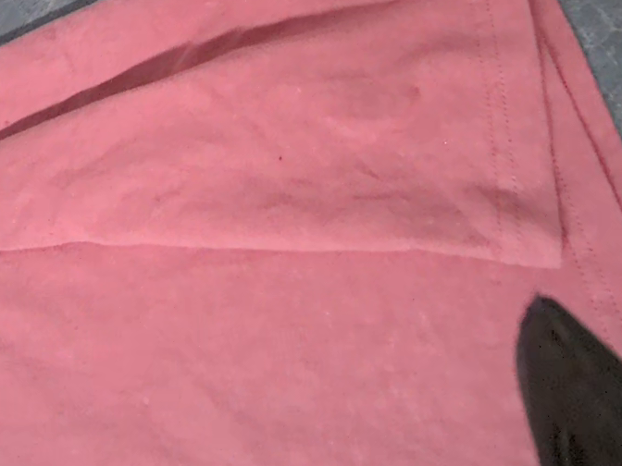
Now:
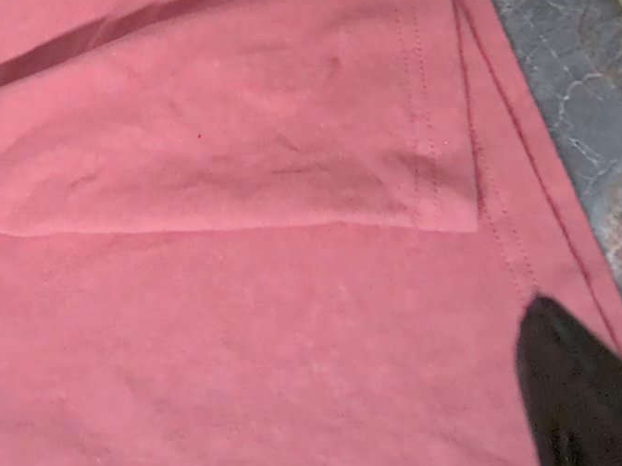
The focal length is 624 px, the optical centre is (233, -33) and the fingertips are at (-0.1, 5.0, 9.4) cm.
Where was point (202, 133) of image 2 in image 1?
[283, 156]
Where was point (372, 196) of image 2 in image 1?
[453, 226]
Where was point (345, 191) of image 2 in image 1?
[425, 220]
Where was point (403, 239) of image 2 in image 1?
[483, 271]
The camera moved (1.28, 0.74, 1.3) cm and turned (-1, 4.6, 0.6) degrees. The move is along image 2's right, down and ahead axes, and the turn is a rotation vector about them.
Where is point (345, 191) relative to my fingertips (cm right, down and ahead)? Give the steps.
Match in image 1: (425, 220)
Lens distortion: small
Without the rotation = (425, 220) rotated by (1, -4.6, -0.6) degrees = (373, 201)
Disparity in x = 373 - 345 = 28 px
Pixels from centre = 373 - 233 = 140 px
Depth = (focal length * move right - pixels from centre * move ahead) / disparity = (624 * 1.28 - 140 * 1.3) / 28 = (798.72 - 182) / 28 = 616.72 / 28 = 22.0 cm
Right of the camera ~ 4.0 cm
Down from the camera ~ 7.4 cm
From the fingertips = (right, down, depth) - fingertips = (4.0, 7.4, 22.0) - (-0.1, 5.0, 9.4) = (4.1, 2.4, 12.6) cm
Is that point where the fingertips would close? no
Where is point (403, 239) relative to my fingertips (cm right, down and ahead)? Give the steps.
Match in image 1: (483, 271)
Lens distortion: small
Without the rotation = (483, 271) rotated by (1, -4.6, -0.6) degrees = (428, 247)
Disparity in x = 428 - 403 = 25 px
Pixels from centre = 428 - 233 = 195 px
Depth = (focal length * move right - pixels from centre * move ahead) / disparity = (624 * 1.28 - 195 * 1.3) / 25 = (798.72 - 253.5) / 25 = 545.22 / 25 = 21.8 cm
Right of the camera ~ 6.0 cm
Down from the camera ~ 8.9 cm
From the fingertips = (right, down, depth) - fingertips = (6.0, 8.9, 21.8) - (-0.1, 5.0, 9.4) = (6.1, 3.9, 12.4) cm
Is that point where the fingertips would close? no
